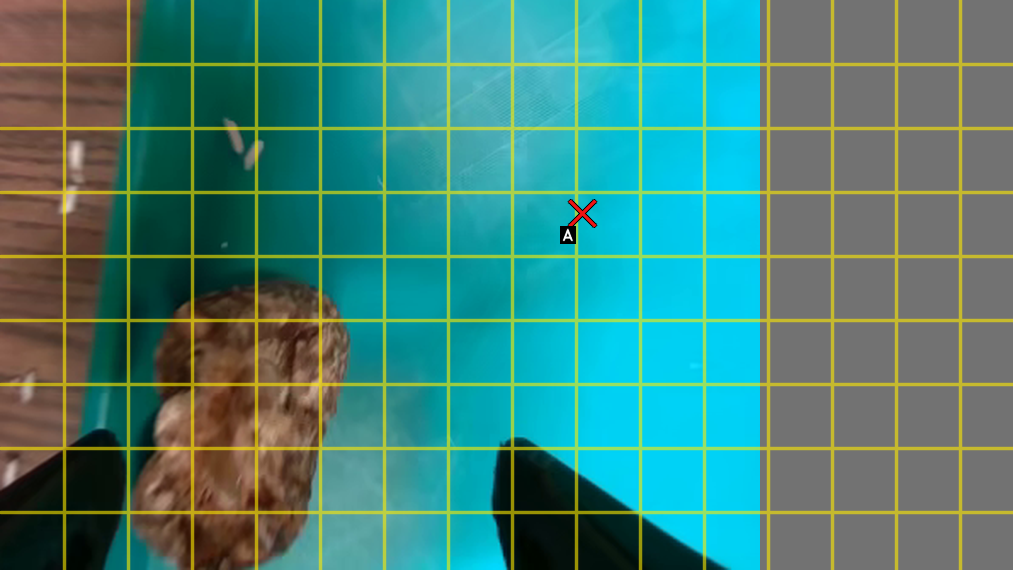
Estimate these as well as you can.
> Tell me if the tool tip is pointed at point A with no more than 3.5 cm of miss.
no
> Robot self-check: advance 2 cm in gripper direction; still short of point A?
yes
